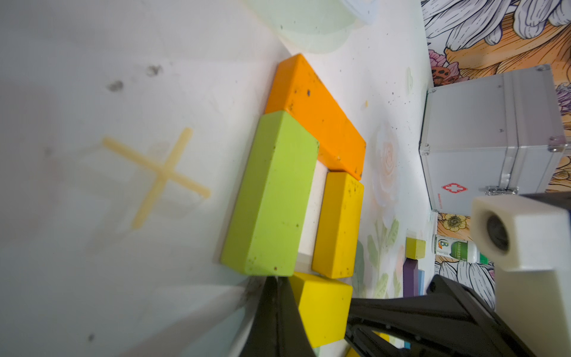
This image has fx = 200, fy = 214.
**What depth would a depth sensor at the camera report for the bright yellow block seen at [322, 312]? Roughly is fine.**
11 centimeters.

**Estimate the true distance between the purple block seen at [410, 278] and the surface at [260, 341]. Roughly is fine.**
32 centimeters.

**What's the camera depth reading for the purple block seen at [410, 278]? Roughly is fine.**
29 centimeters.

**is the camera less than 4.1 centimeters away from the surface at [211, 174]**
No.

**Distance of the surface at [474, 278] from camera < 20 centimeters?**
No.

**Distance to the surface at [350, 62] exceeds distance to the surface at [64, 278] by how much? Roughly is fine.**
11 centimeters.

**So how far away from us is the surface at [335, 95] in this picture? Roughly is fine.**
14 centimeters.

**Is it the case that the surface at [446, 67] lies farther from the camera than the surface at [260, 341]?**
Yes.

